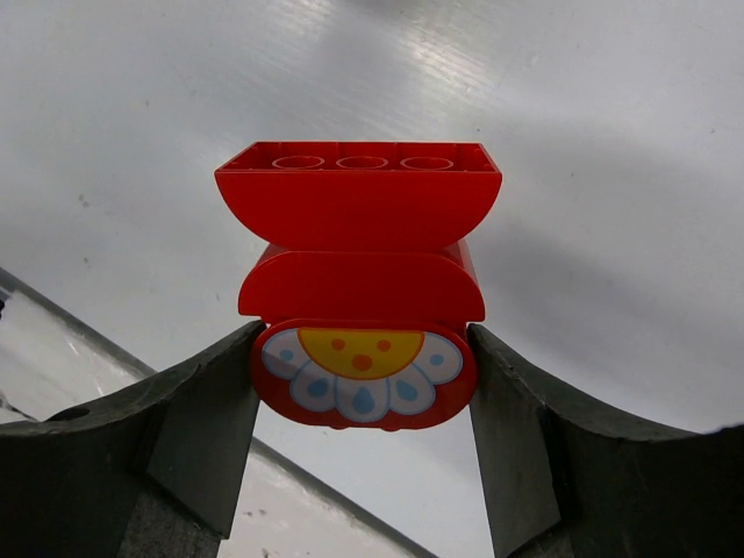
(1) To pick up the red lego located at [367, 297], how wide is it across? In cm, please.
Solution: 5.8cm
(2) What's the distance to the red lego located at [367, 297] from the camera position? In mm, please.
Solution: 113mm
